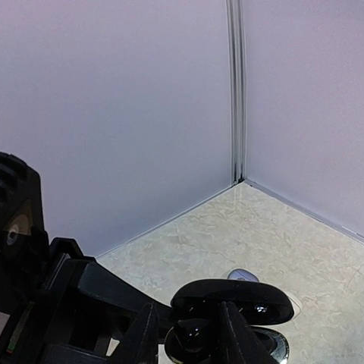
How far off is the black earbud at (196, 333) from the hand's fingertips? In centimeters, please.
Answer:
~0.9 cm.
